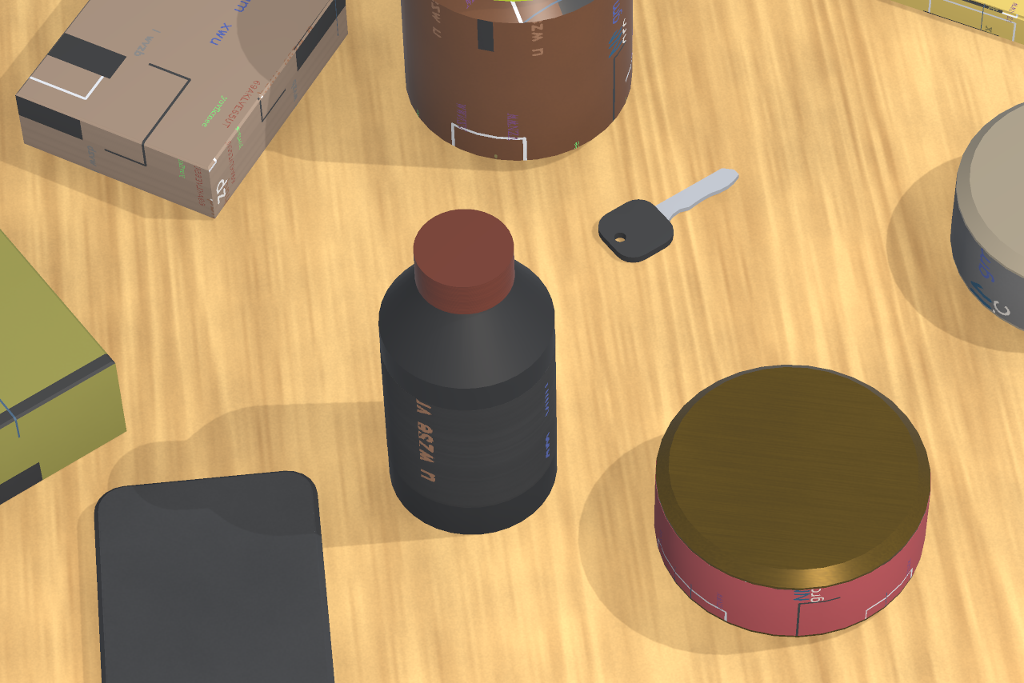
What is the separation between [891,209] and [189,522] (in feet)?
0.865

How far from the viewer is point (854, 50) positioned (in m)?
1.333

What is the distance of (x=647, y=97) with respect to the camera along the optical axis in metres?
1.322

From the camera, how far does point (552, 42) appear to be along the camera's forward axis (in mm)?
1253

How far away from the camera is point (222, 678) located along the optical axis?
1171mm

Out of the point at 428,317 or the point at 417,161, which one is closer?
the point at 428,317

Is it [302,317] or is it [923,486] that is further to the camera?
[302,317]

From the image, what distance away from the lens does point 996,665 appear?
1.179 meters

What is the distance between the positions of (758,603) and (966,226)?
0.158 metres

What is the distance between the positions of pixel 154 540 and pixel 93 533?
24 millimetres

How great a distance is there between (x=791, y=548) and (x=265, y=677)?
0.165m

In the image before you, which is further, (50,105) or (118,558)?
(50,105)

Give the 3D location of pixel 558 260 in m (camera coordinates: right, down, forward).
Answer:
(0.016, -0.027, 1.279)

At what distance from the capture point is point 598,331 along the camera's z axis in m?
1.260

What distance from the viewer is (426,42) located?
1.271 meters

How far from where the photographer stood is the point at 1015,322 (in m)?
1.251

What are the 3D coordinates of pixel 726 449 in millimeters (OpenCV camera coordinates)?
(66, 34, 1187)
